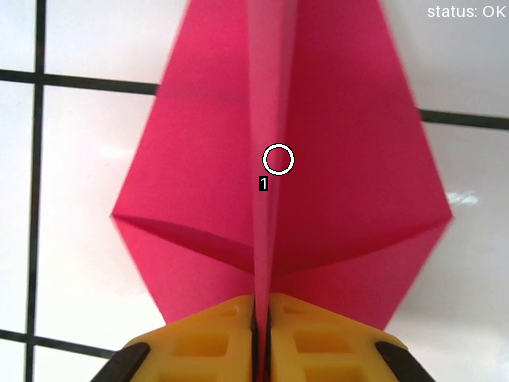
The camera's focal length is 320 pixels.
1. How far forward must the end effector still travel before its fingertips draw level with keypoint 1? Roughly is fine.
3 centimeters.
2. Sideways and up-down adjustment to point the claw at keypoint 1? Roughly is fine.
Right by 1 centimeter, then up by 4 centimeters.
